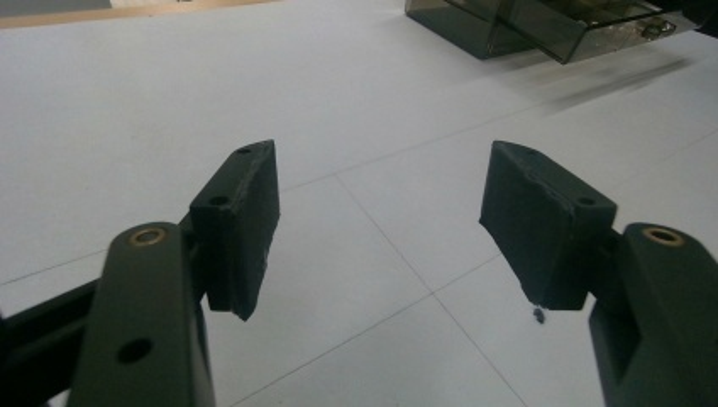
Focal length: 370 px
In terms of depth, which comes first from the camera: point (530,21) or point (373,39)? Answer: Point (530,21).
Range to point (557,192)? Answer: 8.2 cm.
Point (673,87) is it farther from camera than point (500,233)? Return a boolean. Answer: True
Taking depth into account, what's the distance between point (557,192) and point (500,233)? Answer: 2.8 cm.
